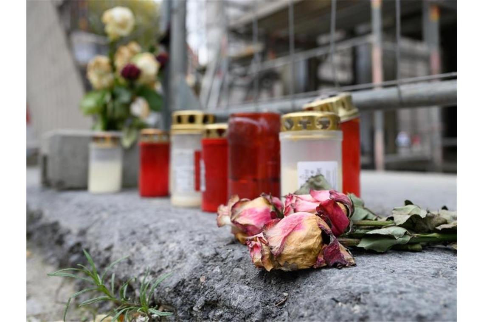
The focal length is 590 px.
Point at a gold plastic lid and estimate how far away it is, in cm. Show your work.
Pixel: (310, 121)
Opposite edges: (280, 121), (339, 120)
Size in the image = √((339 - 280)² + (121 - 120)²) = 59 px
True size ≈ 6.3 cm
Distance = focal length × true size / size in the image = 590 × 6.3 / 59 = 63.0 cm
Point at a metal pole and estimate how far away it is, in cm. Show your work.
Pixel: (374, 99)
Opposite edges: (216, 112), (456, 93)
Size in the image = √((456 - 216)² + (112 - 93)²) = 241 px
True size ≈ 31.1 cm
Distance = focal length × true size / size in the image = 590 × 31.1 / 241 = 76.1 cm
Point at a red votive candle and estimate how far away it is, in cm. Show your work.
Pixel: (348, 137)
Opposite edges: (336, 96), (358, 196)
Size in the image = √((358 - 336)² + (196 - 96)²) = 102 px
True size ≈ 12.3 cm
Distance = focal length × true size / size in the image = 590 × 12.3 / 102 = 71.1 cm
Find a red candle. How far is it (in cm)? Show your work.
Pixel: (214, 167)
Opposite edges: (212, 212), (215, 124)
Size in the image = √((215 - 212)² + (212 - 124)²) = 88 px
True size ≈ 11.9 cm
Distance = focal length × true size / size in the image = 590 × 11.9 / 88 = 79.8 cm
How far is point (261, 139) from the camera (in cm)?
72.3
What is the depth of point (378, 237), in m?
0.55
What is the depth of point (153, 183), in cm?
102.2
